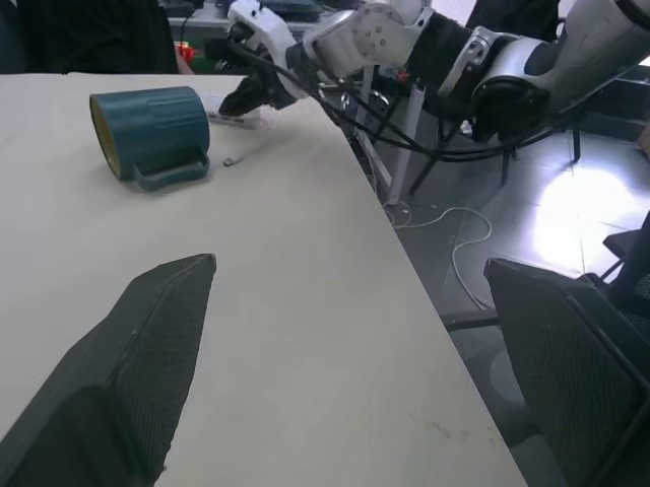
width of the dark teal mug in scene (cm) = 11.2
the dark teal mug range from camera (cm) = 39.7
